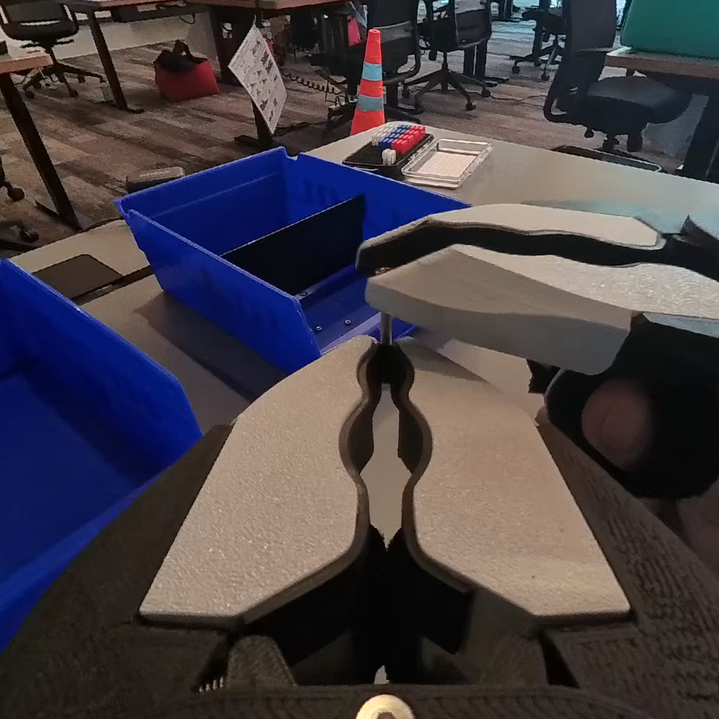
Which is farther away in this picture, the grey tabletop seen at (205, 352) or point (143, 134)?

Point (143, 134).

Point (662, 443) is how far from the camera?

Approximately 11.8 cm.

how far is point (513, 634) from the grey tabletop seen at (205, 352) in real life

Approximately 45.8 cm.

i need the depth for point (191, 268)

Approximately 47.1 cm.

Distance of point (26, 495) from the lens?

Approximately 36.6 cm.

Point (362, 403) or point (513, 634), which one's closer?

Point (513, 634).

What's the distance from my viewpoint to point (212, 84)?

Approximately 441.4 cm.

